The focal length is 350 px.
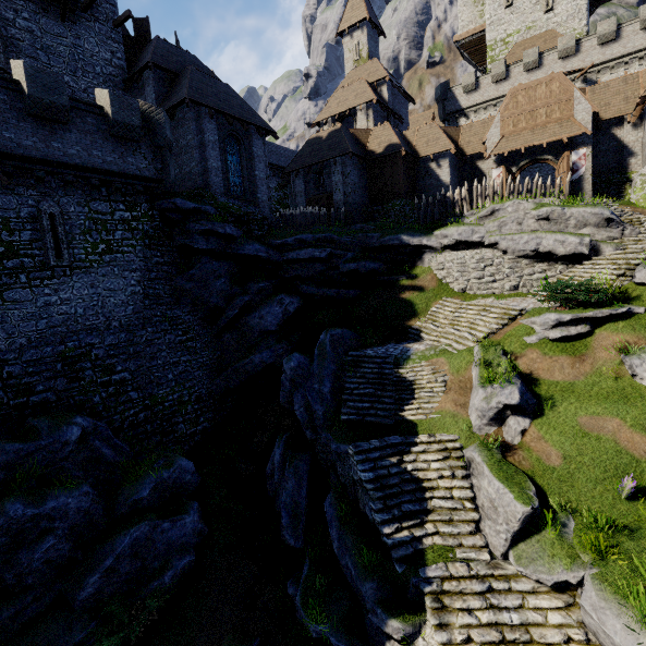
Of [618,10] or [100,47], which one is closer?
[100,47]

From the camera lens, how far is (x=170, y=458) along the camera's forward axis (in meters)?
14.6

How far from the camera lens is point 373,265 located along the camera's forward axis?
22350mm

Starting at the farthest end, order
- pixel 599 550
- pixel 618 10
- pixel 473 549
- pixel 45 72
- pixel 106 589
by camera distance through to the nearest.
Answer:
pixel 618 10
pixel 45 72
pixel 106 589
pixel 473 549
pixel 599 550

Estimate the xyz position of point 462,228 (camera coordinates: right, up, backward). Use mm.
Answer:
(8414, 5752, -21079)

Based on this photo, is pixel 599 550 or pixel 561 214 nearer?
pixel 599 550

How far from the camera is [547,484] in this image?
1078 centimetres

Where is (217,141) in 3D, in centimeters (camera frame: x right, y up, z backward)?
(-629, 1084, -2037)

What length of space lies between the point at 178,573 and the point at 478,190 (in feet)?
85.0

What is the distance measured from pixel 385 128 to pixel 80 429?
98.5 feet

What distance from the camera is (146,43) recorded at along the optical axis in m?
23.2

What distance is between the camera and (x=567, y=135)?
2338cm

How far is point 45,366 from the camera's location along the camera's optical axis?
13.8 meters

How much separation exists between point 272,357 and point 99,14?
23.1m

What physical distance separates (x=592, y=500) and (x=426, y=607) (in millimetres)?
5538

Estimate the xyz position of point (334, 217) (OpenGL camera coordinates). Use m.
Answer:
(0.97, 8.73, -28.50)

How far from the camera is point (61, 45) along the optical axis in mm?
18791

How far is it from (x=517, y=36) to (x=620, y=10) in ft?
146

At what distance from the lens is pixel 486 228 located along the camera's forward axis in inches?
814

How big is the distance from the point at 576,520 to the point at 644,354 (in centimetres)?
627

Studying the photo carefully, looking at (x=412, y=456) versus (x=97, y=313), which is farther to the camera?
(x=97, y=313)

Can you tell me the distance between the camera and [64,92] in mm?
13616

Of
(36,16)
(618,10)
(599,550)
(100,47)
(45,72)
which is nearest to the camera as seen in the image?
(599,550)
